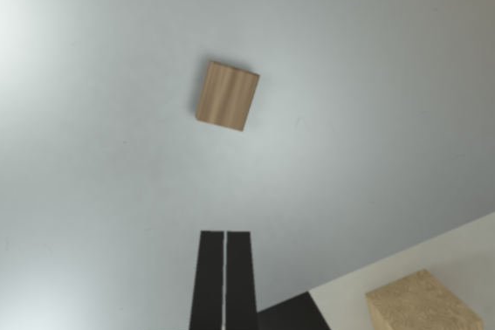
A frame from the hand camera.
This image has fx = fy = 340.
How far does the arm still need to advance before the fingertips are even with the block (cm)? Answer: 10.0cm.
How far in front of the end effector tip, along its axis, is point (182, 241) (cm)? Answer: 9.7cm.
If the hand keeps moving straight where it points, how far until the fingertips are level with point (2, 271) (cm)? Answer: 7.2cm.
